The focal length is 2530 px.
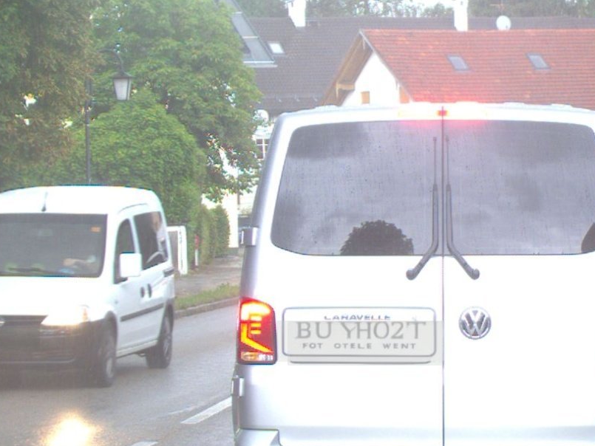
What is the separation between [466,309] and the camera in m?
10.5

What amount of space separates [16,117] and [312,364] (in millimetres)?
30015

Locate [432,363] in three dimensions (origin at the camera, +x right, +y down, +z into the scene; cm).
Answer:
(56, 58, 1048)

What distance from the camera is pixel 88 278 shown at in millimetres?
22448

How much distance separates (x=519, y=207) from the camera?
34.4ft

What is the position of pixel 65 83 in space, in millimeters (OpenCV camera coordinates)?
(-3599, -2147, 39351)

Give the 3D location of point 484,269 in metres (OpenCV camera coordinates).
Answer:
(0.77, 0.19, 10.45)

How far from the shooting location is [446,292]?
34.5 feet

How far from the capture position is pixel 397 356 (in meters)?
10.5

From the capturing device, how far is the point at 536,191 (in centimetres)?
1049

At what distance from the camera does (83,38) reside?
39638mm

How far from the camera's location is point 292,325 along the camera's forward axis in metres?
10.6

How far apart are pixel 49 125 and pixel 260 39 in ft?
112

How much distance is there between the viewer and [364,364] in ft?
34.5
